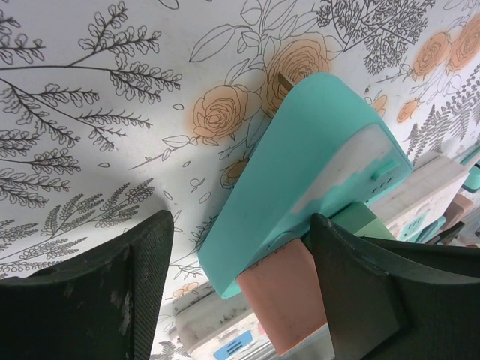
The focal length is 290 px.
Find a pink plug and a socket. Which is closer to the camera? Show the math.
Pink plug: pixel (281, 300), depth: about 14.7 cm
Socket: pixel (300, 165), depth: about 11.5 cm
Depths: 11.5 < 14.7
Answer: socket
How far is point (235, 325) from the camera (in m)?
0.215
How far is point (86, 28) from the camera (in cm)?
8.7
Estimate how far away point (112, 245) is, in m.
0.097
